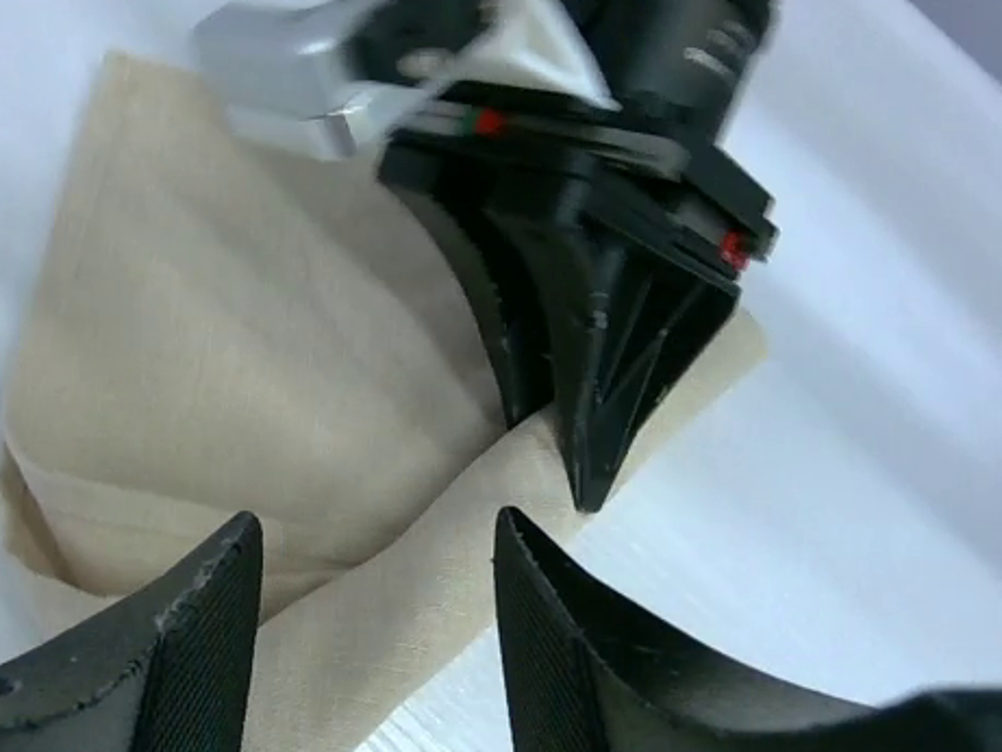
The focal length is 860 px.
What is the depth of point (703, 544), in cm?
30.3
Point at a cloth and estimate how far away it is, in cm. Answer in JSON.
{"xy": [248, 337], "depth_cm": 27.6}
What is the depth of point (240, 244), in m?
0.288
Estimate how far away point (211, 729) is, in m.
0.108
